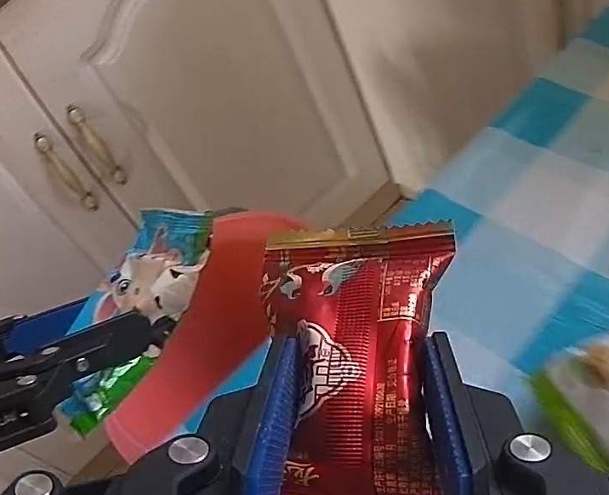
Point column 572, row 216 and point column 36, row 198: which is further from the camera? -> point column 36, row 198
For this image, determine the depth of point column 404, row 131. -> 82.8 cm
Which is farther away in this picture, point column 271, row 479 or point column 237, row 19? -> point column 237, row 19
